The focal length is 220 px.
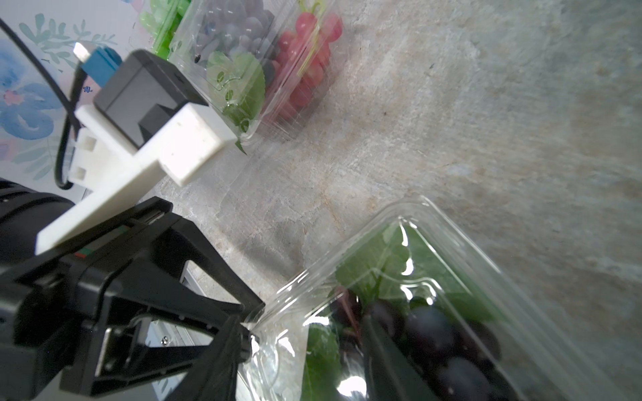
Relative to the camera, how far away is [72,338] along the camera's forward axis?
0.100 meters

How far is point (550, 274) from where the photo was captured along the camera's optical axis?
12.9 centimetres

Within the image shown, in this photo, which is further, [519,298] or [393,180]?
[393,180]

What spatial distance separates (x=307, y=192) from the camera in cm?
22.0

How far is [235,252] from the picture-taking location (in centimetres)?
25.5

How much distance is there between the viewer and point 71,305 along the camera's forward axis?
0.098 m

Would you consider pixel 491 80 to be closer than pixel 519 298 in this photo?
No

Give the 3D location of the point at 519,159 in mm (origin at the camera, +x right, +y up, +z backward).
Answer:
(135, 24, -145)

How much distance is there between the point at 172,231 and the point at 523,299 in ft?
0.714

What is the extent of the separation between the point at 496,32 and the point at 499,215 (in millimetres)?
126

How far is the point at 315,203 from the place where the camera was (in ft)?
0.701

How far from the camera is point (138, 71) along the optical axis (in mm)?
102

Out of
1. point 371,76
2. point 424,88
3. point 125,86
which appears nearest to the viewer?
point 125,86

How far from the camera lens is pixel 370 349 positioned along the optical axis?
0.281ft

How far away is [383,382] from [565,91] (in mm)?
191

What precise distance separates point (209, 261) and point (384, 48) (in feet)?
0.722

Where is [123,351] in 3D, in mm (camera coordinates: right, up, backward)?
(-98, -74, -117)

